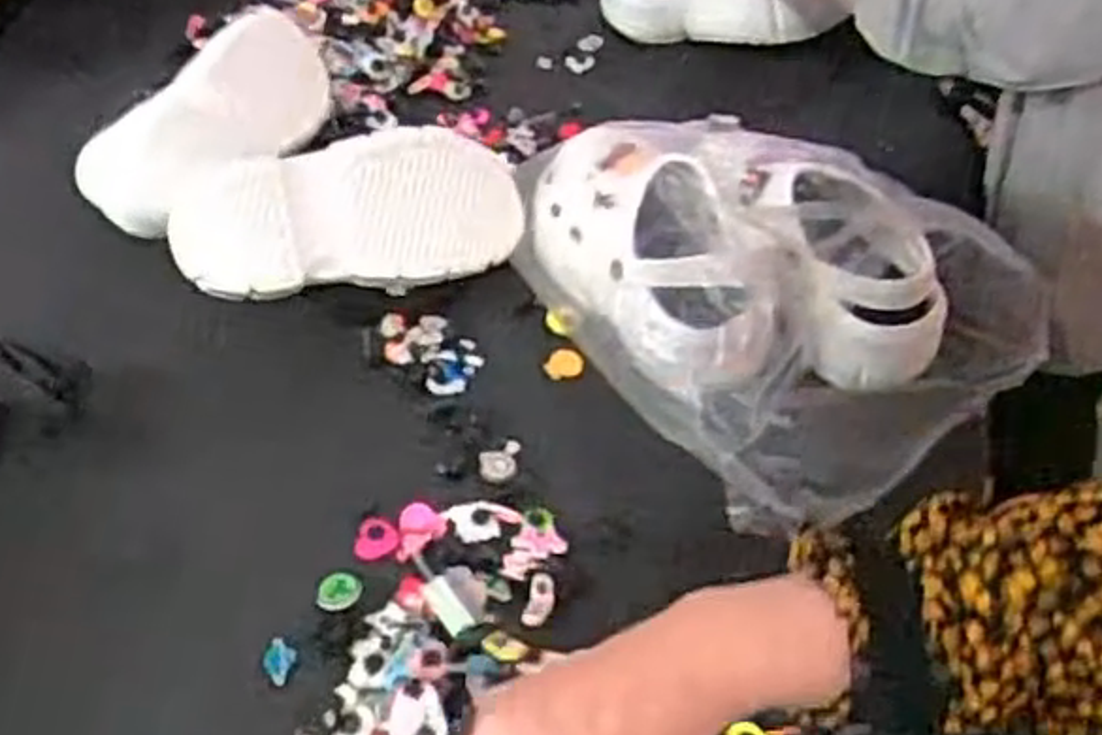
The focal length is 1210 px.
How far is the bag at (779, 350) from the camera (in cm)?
87.4
